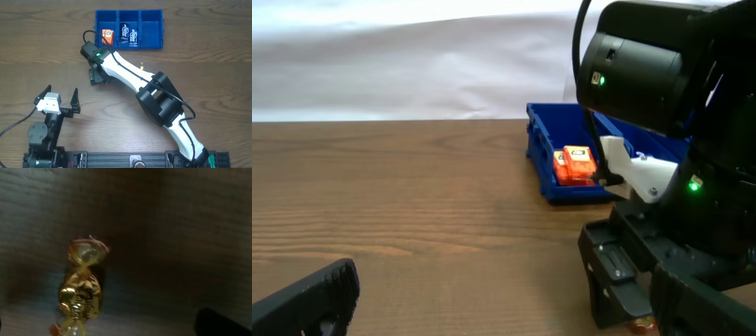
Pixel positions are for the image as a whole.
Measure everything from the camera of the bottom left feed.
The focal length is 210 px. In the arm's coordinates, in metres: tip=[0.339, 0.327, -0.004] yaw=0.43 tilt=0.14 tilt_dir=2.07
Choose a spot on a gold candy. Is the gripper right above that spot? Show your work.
Gold candy: pixel (79, 294)
Where the gripper would land: (103, 295)
Error right in the picture ~ -0.010 m
Error up in the picture ~ 0.011 m
Picture right, in the arm's axes = (cos(yaw), sin(yaw)) = (cos(0.43), sin(0.43)) = (0.909, 0.417)
Picture up, in the arm's axes = (-sin(yaw), cos(yaw)) = (-0.417, 0.909)
Move = error right * picture right + error up * picture up = -0.010 * (0.909, 0.417) + 0.011 * (-0.417, 0.909) = (-0.014, 0.006) m
Target = tip + move = (0.339, 0.327) + (-0.014, 0.006) = (0.325, 0.333) m
Length of the move = sqrt((-0.014)**2 + 0.006**2) = 0.015 m
Lined up (within 0.02 m)? 0.015 < 0.02, so yes
